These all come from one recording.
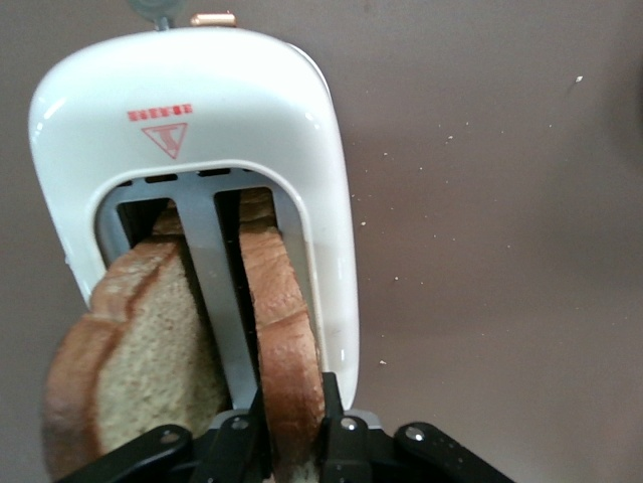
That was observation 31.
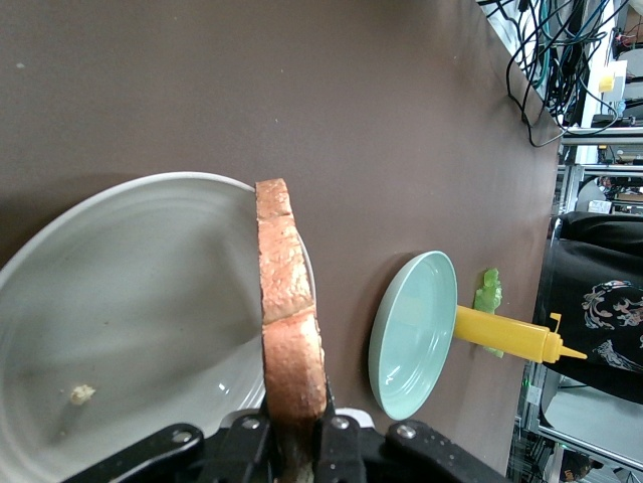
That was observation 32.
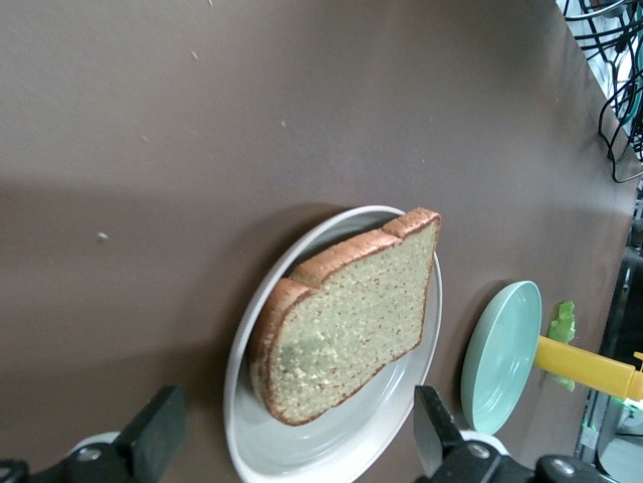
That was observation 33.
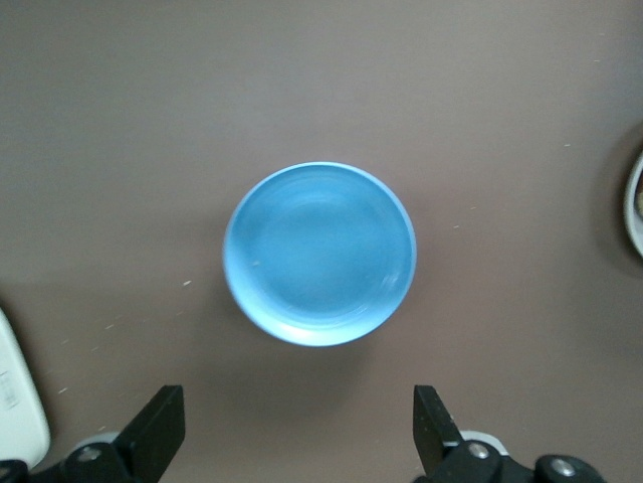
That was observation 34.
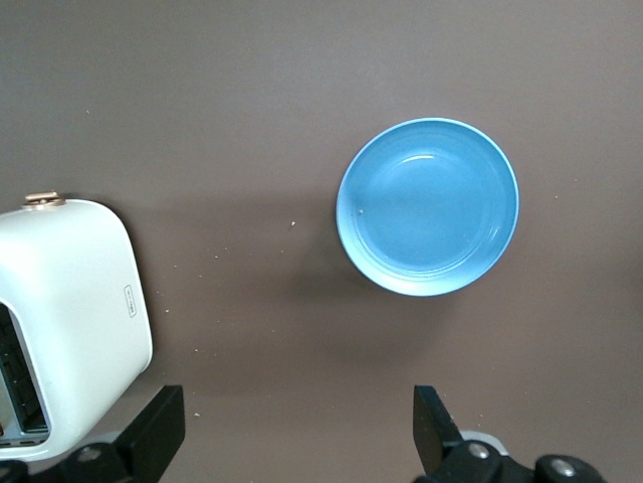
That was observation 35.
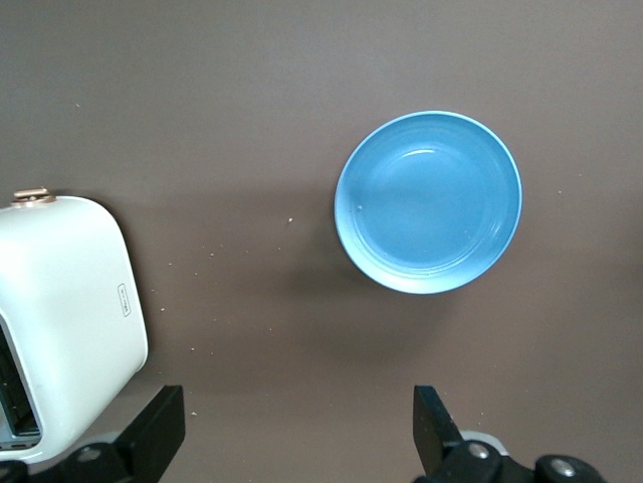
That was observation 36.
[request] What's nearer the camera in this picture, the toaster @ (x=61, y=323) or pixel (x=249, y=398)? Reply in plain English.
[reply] the toaster @ (x=61, y=323)
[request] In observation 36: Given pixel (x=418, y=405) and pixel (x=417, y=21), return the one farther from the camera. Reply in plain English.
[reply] The more distant is pixel (x=417, y=21).
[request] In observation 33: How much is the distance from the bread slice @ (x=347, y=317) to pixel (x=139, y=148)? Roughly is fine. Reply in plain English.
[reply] Roughly 0.14 metres.
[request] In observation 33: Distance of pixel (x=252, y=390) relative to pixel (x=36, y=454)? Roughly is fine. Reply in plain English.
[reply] Roughly 0.10 metres.
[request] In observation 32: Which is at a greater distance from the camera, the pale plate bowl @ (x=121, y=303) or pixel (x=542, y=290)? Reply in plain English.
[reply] Pixel (x=542, y=290), I'd say.
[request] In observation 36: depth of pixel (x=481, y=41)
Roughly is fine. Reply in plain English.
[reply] It's about 0.39 metres away.
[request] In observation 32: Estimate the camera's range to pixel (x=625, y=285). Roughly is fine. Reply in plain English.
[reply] I'd say 1.07 metres.
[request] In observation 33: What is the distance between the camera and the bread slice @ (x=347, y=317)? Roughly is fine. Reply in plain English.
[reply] Estimated at 0.23 metres.
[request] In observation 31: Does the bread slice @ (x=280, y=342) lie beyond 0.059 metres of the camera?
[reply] yes
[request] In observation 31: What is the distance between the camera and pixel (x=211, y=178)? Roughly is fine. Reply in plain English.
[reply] I'd say 0.16 metres.
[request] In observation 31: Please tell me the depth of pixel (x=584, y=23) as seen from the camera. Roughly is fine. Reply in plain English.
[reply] Pixel (x=584, y=23) sits about 0.28 metres away.
